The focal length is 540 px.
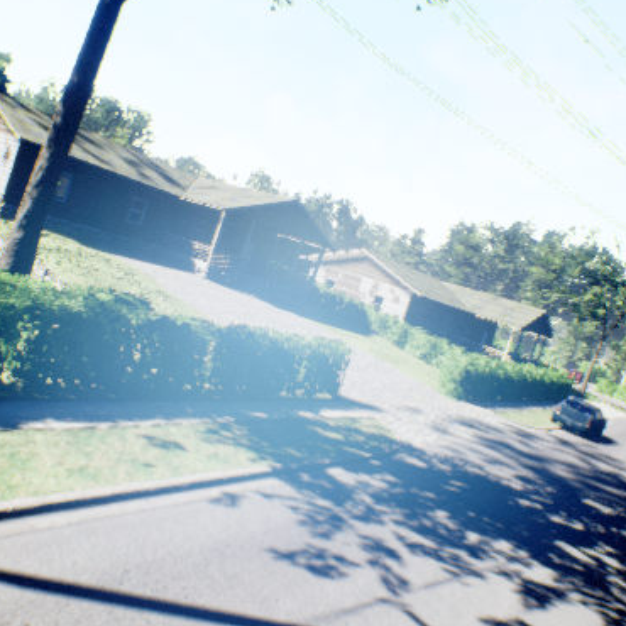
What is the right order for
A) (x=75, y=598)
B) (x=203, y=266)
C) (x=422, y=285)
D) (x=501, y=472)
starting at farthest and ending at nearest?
(x=422, y=285) → (x=203, y=266) → (x=501, y=472) → (x=75, y=598)

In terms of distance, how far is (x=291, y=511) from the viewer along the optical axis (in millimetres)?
9306

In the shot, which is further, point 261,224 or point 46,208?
point 261,224

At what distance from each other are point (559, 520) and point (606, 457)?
13041mm

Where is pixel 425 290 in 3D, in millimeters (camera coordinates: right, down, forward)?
(9042, -1987, 43816)

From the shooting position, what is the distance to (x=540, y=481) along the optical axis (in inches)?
653

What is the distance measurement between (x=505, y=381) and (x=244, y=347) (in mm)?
20794

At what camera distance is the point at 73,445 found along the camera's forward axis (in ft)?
28.7

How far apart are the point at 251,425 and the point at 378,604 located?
5747 mm

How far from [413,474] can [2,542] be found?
30.7 feet

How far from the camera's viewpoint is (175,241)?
34291 millimetres

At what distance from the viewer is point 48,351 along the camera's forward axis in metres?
10.0

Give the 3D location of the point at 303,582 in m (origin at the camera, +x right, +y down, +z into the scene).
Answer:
(-0.13, 3.51, 7.40)

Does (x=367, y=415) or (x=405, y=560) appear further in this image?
(x=367, y=415)

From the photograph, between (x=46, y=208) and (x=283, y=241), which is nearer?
(x=46, y=208)

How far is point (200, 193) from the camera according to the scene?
3486cm

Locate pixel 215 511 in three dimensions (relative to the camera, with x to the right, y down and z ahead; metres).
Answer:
(-1.49, 2.99, 8.46)

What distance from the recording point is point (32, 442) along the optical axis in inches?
331

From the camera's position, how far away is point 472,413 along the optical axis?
24053 mm

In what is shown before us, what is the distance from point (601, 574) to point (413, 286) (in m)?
31.5

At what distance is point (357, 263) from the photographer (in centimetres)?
4493

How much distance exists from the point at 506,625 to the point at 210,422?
6.63 meters

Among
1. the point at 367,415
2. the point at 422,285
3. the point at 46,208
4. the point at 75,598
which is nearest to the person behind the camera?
the point at 75,598
